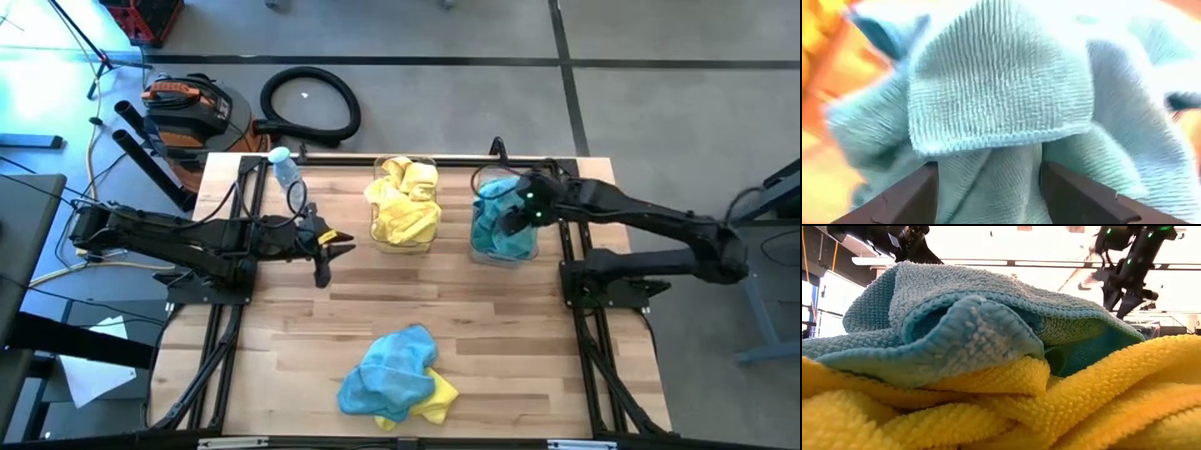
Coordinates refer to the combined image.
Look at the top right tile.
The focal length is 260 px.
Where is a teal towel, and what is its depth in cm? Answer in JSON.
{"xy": [1005, 104], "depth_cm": 9.3}
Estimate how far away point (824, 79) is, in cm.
26.4
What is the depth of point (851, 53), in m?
0.265
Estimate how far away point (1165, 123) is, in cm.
9.5
